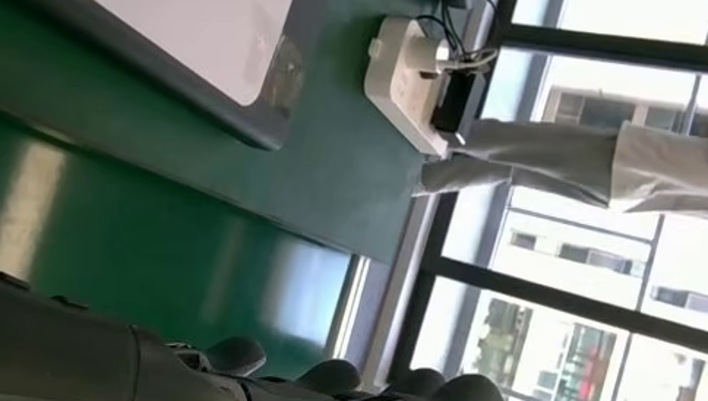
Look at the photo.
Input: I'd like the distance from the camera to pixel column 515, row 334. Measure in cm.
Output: The camera is 292.5 cm from pixel column 515, row 334.
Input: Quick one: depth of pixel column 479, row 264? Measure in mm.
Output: I'd estimate 3035 mm.
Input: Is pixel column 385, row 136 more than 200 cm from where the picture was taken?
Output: No.
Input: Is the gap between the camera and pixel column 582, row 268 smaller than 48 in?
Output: No.
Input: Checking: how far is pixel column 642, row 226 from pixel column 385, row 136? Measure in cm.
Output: Looks like 242.3 cm.
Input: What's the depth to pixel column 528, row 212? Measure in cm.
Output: Its depth is about 301.1 cm.
